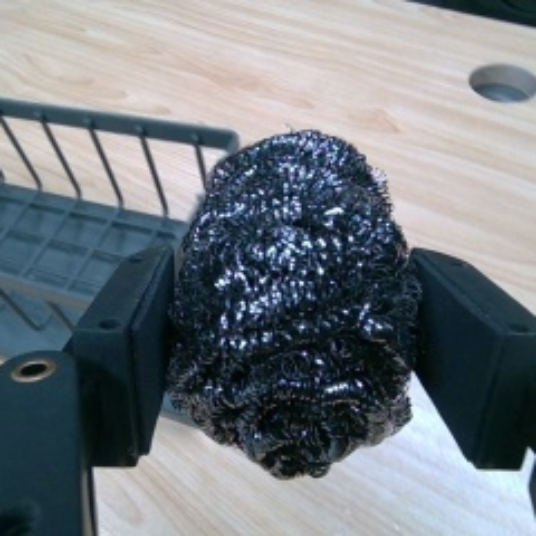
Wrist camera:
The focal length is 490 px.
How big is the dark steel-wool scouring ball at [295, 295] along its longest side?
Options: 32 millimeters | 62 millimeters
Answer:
62 millimeters
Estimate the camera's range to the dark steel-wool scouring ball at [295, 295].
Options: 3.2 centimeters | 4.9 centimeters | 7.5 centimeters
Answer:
7.5 centimeters
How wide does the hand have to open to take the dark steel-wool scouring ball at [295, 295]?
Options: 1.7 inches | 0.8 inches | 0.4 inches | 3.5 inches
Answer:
1.7 inches
